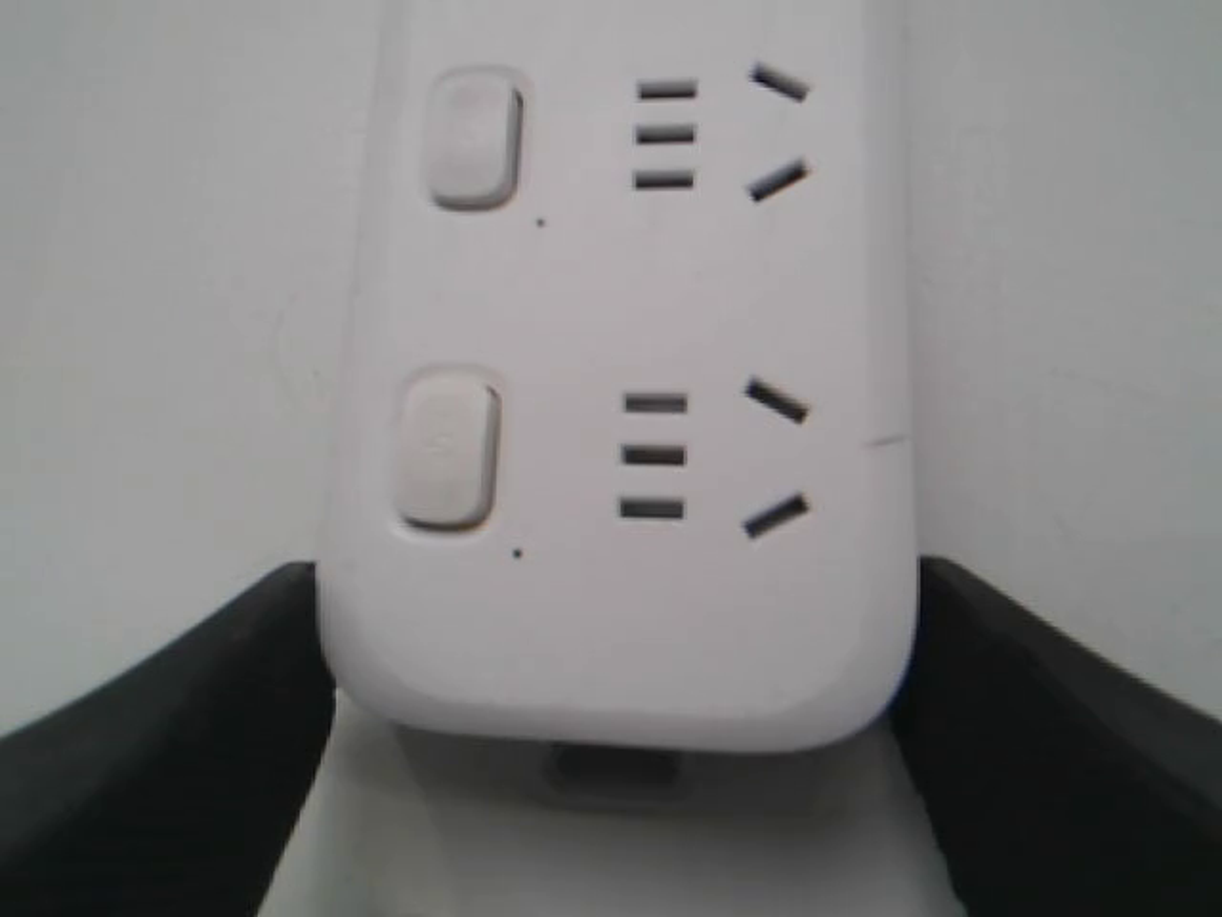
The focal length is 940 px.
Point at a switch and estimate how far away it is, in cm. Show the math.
Location: (472, 134)
Opposite edges: (473, 69), (473, 209)
Size in pixels = 209 − 69 = 140 px
Physical size ≈ 1.9 cm
Distance = focal length × physical size / size in pixels = 940 × 1.9 / 140 = 12.8 cm
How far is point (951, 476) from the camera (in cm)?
13.8
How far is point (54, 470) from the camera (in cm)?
15.3
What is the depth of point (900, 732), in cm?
11.9
